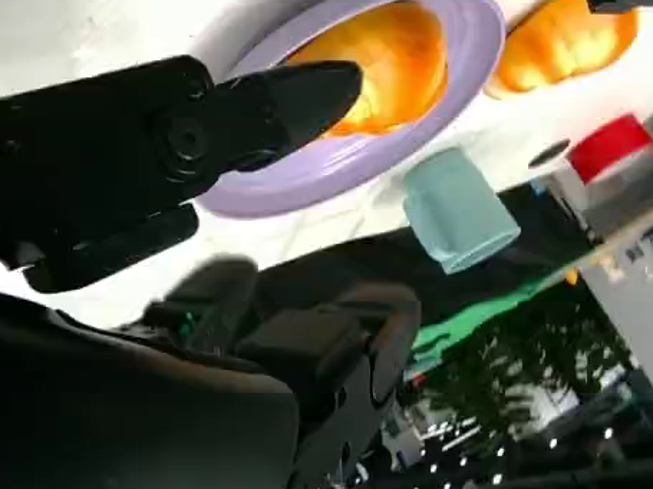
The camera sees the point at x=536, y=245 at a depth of 104 centimeters.
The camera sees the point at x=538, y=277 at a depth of 104 centimeters.
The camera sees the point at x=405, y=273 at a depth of 95 centimeters.
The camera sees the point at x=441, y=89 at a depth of 31 centimeters.
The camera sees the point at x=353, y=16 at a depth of 25 centimeters.
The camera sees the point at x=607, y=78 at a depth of 56 centimeters.
